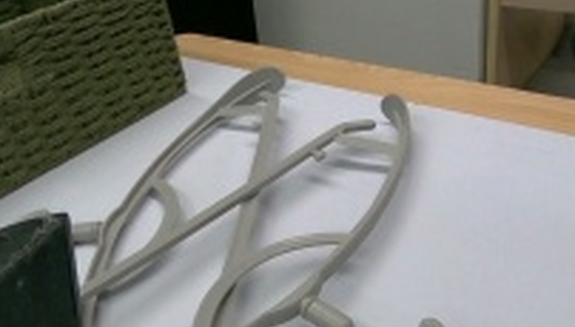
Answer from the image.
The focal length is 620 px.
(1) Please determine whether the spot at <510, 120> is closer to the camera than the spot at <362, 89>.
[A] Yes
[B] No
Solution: A
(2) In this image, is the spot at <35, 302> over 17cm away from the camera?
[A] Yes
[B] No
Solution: B
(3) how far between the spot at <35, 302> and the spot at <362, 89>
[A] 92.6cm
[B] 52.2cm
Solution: B
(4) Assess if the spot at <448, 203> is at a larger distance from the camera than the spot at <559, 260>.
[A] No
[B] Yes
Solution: B
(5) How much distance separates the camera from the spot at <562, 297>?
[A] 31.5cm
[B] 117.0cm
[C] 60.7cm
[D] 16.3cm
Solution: A
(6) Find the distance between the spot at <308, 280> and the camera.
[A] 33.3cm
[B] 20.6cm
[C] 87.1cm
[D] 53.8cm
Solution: A
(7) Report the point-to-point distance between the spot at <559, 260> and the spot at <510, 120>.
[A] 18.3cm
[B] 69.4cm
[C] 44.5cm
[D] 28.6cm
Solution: A
